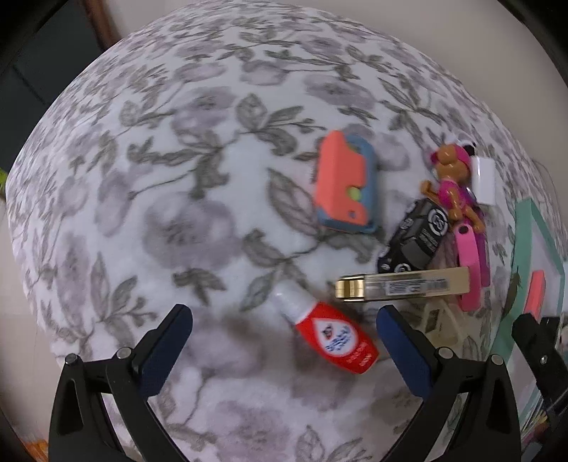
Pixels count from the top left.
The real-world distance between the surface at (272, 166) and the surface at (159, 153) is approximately 10.0 centimetres.
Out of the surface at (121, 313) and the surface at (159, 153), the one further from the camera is the surface at (159, 153).
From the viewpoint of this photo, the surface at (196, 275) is 13.5 centimetres away.
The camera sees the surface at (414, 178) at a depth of 15.8 centimetres.
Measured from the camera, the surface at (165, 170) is 15.0 centimetres away.
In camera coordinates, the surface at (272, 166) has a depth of 15.3 centimetres.
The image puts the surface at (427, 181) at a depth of 14.8 centimetres.
